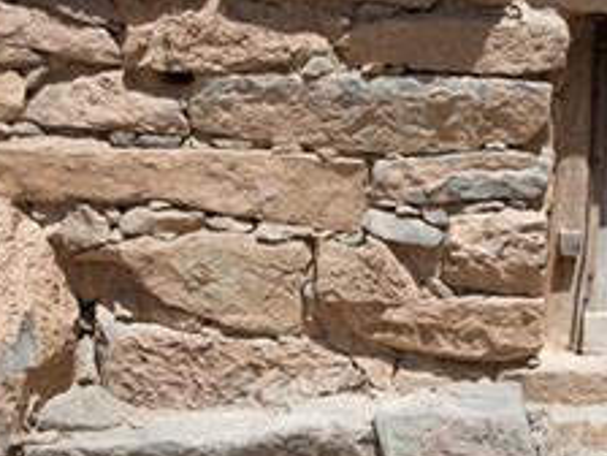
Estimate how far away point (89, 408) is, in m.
3.793
